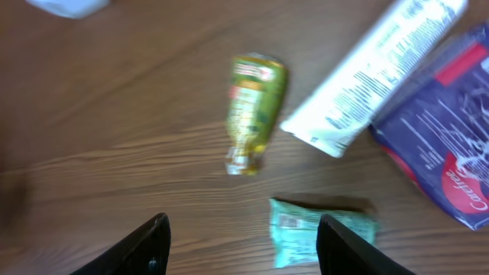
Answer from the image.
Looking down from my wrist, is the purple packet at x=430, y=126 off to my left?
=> nope
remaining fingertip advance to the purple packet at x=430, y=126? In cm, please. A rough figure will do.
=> 12
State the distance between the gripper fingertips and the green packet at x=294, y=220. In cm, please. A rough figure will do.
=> 22
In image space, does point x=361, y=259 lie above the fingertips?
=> nope
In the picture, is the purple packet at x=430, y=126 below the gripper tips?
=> nope
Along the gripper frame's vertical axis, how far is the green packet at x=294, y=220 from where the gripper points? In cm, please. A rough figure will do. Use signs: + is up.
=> -14
